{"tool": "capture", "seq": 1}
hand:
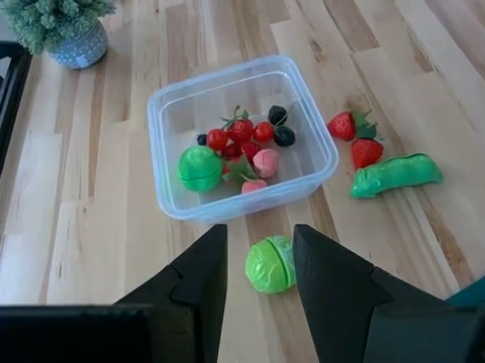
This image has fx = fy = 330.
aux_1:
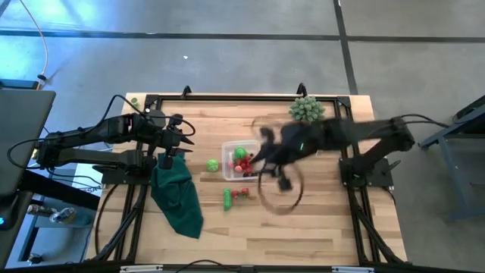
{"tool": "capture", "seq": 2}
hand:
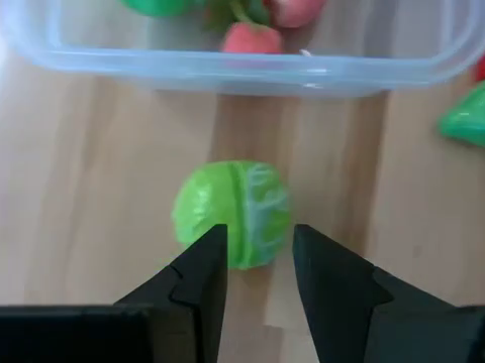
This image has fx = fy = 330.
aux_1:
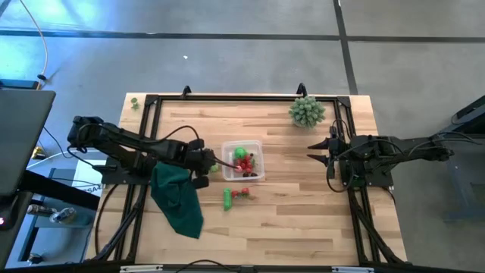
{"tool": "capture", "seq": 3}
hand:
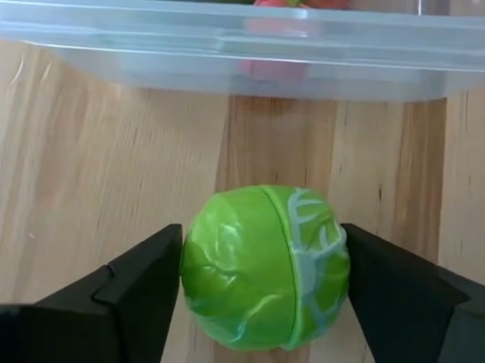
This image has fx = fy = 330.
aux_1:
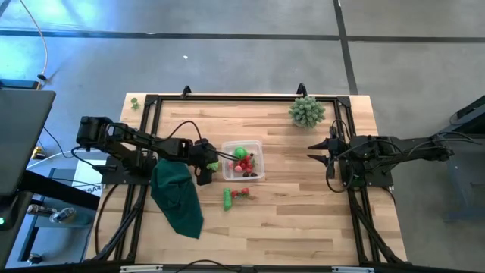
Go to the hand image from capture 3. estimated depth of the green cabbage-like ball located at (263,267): 8.8 centimetres
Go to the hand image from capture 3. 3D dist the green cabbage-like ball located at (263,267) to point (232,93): 7.5 centimetres
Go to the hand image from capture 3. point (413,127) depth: 13.2 centimetres
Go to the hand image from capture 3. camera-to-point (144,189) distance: 13.1 centimetres
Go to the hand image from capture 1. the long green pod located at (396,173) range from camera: 32.6 centimetres
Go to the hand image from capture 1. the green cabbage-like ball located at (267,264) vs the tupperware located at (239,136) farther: The tupperware
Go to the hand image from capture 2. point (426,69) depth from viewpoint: 10.8 centimetres
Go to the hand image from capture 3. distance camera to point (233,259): 8.8 centimetres
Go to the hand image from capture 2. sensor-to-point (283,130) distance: 17.4 centimetres
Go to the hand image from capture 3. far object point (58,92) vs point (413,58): Point (58,92)
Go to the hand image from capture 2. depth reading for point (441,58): 10.6 centimetres
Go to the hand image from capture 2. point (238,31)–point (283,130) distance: 5.4 centimetres
